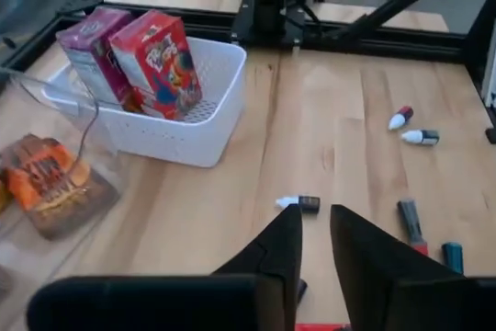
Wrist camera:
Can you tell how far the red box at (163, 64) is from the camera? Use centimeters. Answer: Maybe 33.8 cm.
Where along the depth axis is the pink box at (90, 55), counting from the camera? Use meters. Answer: The camera is 0.304 m from the pink box at (90, 55).
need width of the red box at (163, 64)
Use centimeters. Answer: The red box at (163, 64): about 8.0 cm.
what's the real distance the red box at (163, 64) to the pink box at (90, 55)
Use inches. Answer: ~2.8 in
